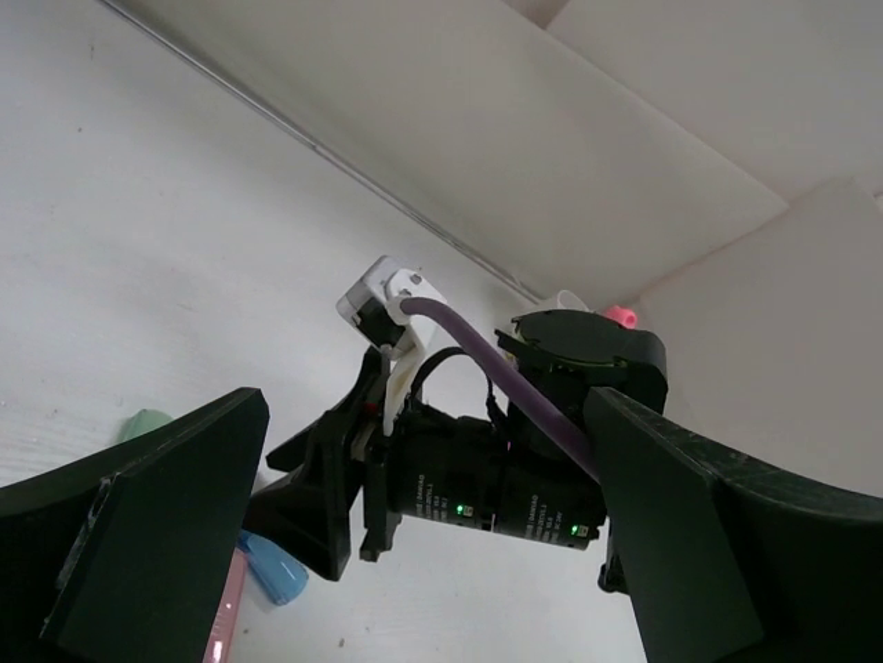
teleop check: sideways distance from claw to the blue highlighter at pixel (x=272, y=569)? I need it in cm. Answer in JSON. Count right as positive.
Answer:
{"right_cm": -9.8}
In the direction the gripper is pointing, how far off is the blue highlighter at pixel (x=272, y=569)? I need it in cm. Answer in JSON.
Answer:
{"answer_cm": 1.5}
